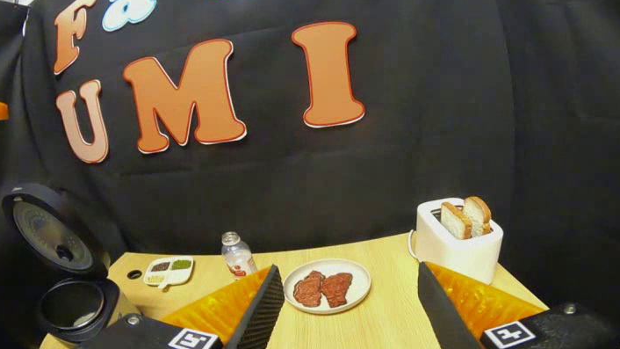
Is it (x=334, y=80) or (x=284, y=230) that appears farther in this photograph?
(x=284, y=230)

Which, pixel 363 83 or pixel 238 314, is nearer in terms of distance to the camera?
pixel 238 314

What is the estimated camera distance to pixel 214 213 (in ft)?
2.692

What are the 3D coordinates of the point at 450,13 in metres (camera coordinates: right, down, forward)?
(0.387, -0.509, 0.599)

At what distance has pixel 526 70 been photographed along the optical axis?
56.8cm

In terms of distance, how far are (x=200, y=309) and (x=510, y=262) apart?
1.028 m

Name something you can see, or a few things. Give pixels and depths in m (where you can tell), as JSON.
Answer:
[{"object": "tabletop", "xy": [385, 323], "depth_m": 0.445}, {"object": "rice cooker", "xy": [68, 279]}]

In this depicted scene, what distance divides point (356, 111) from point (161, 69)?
569mm

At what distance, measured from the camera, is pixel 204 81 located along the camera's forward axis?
0.682 meters

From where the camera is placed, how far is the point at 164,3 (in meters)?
0.601

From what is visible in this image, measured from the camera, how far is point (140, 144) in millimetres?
744

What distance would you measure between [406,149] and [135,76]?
2.708ft

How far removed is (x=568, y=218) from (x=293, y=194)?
31.39 inches

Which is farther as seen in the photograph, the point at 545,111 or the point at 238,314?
the point at 545,111

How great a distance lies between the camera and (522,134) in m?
0.646

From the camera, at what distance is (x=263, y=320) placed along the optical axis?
11.6 centimetres

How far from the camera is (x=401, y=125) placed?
0.719 m

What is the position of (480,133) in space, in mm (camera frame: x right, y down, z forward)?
(501, -128, 712)
